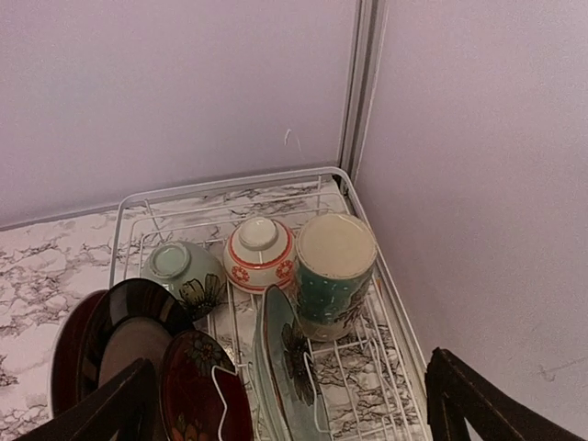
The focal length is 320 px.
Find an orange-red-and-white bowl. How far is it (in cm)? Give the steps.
Position in the image: (260, 253)
Endpoints: (259, 217), (259, 293)
Apparent size = 293 - 217 = 76 px
True size: about 9.6 cm
Depth = focal length * true size / apparent size = 320 * 9.6 / 76 = 40.4 cm
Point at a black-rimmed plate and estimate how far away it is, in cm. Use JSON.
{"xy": [119, 326], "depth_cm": 19.8}
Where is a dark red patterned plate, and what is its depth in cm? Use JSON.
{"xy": [197, 390], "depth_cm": 24.5}
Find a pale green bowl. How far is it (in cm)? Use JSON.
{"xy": [179, 266], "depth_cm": 35.9}
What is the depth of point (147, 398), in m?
0.086
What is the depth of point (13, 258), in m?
0.449
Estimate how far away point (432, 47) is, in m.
0.278
